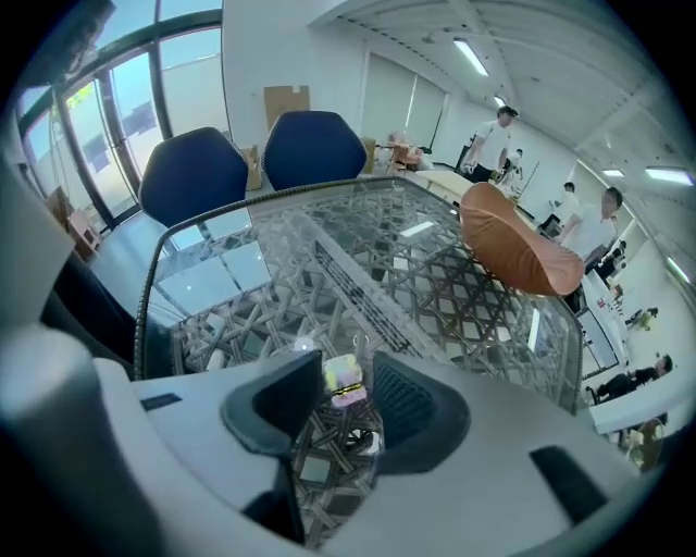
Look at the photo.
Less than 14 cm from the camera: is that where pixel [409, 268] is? Nope.
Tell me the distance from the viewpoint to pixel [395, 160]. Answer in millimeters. Around 3157 mm.
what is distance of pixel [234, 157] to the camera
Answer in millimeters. Around 477 mm.
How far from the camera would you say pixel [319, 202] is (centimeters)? Around 31.2 cm.
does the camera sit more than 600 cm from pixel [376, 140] Nope.
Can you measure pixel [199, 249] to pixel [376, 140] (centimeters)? Around 430.1 cm.
